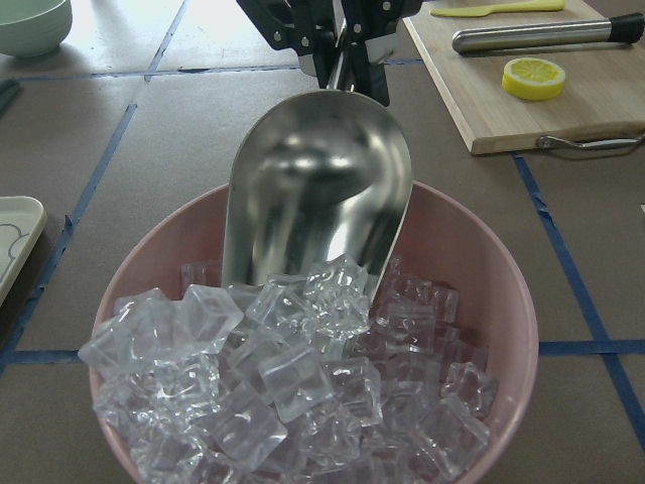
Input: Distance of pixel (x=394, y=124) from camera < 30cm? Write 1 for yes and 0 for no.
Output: 1
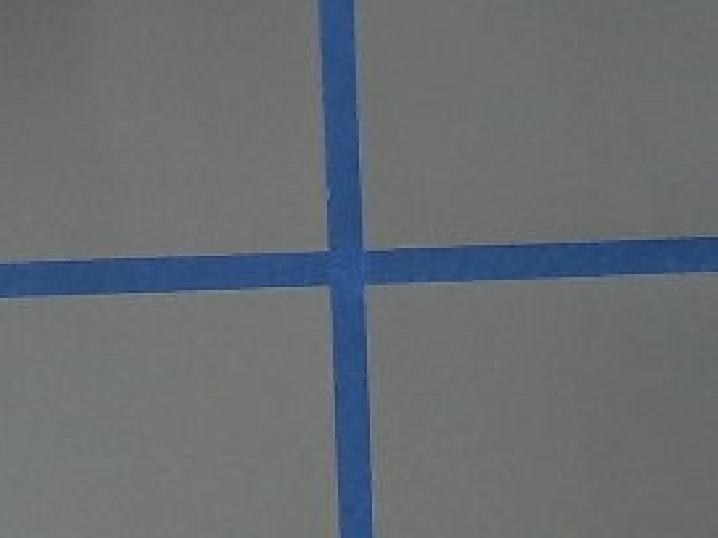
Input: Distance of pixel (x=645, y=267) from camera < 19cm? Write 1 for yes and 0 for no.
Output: 0
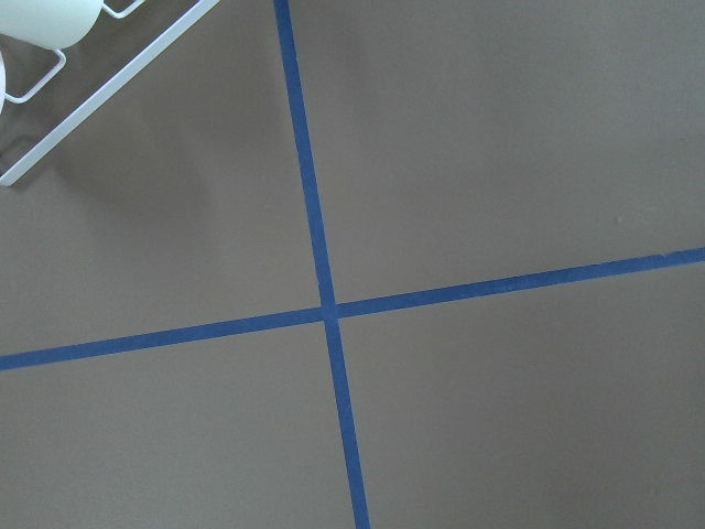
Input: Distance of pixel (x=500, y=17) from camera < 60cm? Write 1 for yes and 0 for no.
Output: 1
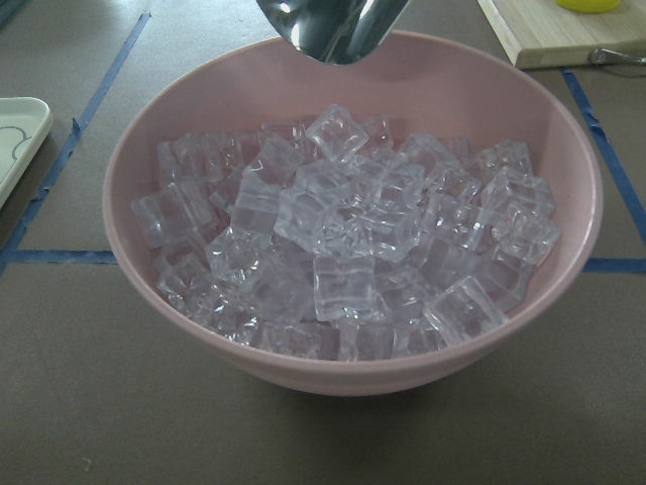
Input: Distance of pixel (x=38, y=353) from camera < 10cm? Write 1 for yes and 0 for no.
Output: 0
